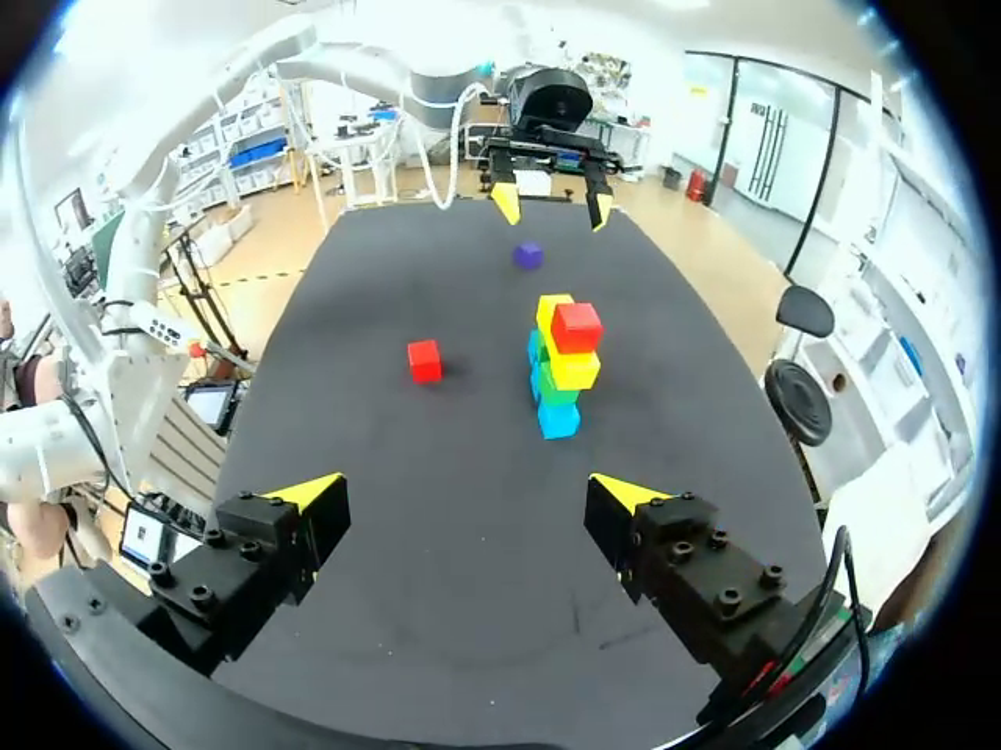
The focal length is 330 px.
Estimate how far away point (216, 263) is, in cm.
208.3
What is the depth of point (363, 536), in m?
0.235
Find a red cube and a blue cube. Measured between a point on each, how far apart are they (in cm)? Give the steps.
Red cube: at (574, 328), depth ≈ 23.5 cm
Blue cube: at (557, 421), depth ≈ 29.2 cm
Offset in the image plane ≈ 7.8 cm
Depth offset = 29.2 − 23.5 = 5.7 cm
Total distance = √(offset in the image plane² + depth offset²) = √(7.8² + 5.7²) = 9.7 cm
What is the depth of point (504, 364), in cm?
36.5
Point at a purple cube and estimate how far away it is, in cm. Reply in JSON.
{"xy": [529, 257], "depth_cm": 48.3}
